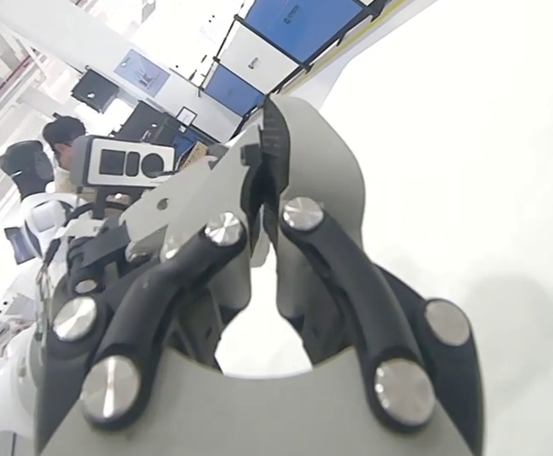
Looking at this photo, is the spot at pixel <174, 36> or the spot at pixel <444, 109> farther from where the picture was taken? the spot at pixel <174, 36>
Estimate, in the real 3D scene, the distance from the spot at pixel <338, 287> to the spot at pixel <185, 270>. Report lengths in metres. 0.03 metres
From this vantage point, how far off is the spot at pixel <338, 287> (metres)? 0.08 metres
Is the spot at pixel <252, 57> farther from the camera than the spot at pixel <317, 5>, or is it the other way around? the spot at pixel <252, 57>
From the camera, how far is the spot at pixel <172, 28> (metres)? 5.46 metres
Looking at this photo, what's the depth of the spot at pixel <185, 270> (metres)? 0.09 metres
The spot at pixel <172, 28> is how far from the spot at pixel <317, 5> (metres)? 3.41 metres
